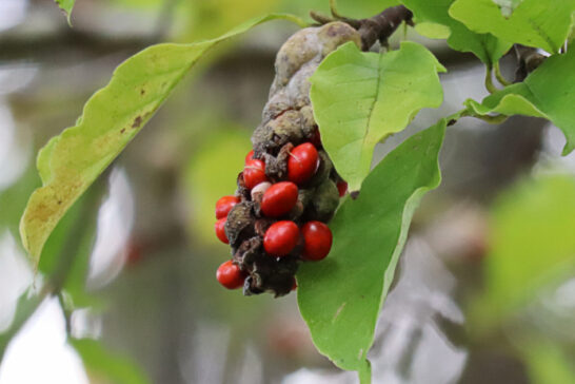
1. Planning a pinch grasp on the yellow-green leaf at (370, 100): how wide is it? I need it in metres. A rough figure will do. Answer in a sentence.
Edge to edge, the yellow-green leaf at (370, 100) spans 0.03 metres.
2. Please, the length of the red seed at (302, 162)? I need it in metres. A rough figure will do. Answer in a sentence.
The overall length of the red seed at (302, 162) works out to 0.01 metres.
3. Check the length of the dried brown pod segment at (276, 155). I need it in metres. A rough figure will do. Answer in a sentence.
Based on the photo, the length of the dried brown pod segment at (276, 155) is estimated at 0.07 metres.
